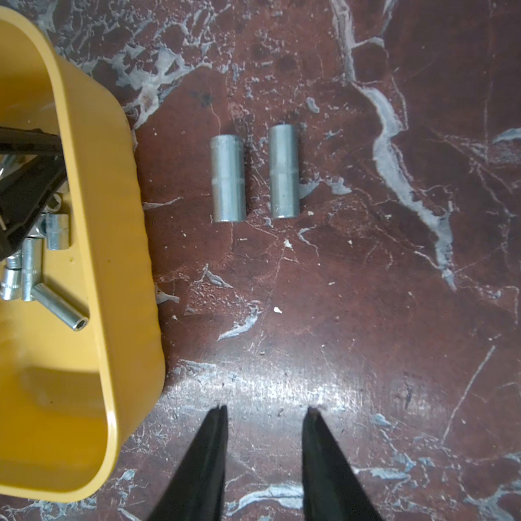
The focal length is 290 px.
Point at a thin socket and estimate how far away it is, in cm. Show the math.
Location: (226, 145)
Endpoints: (211, 179), (244, 177)
Size in the image = sqrt((244 - 211)^2 + (179 - 177)^2) = 33 px
True size: about 1.9 cm
Depth = focal length * true size / size in the image = 290 * 1.9 / 33 = 16.7 cm
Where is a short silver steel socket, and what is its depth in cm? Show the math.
Location: (44, 295)
Endpoints: (33, 287), (84, 327)
Size in the image = sqrt((84 - 33)^2 + (327 - 287)^2) = 65 px
True size: about 4.8 cm
Depth = focal length * true size / size in the image = 290 * 4.8 / 65 = 21.4 cm
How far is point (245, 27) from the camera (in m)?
0.177
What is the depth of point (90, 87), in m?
0.162
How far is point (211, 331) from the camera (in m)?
0.203
